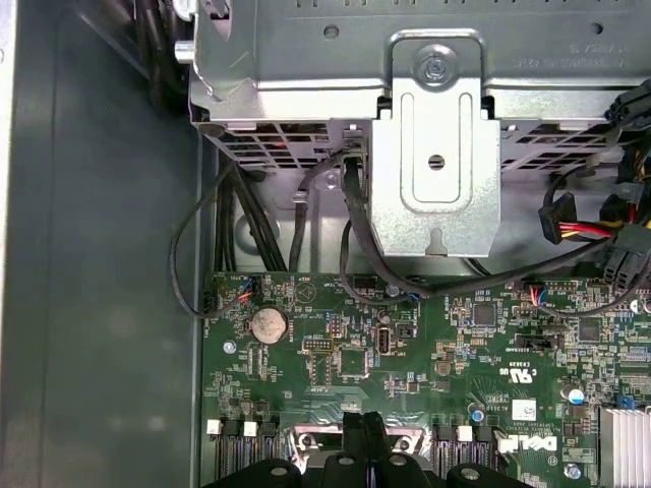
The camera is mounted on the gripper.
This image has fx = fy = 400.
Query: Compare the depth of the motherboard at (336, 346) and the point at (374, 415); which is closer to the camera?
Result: The nearer one is the point at (374, 415).
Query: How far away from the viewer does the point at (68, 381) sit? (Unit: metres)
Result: It's 0.127 meters away.
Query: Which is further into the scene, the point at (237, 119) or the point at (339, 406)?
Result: the point at (339, 406)
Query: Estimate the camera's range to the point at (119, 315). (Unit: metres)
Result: Estimated at 0.156 meters.
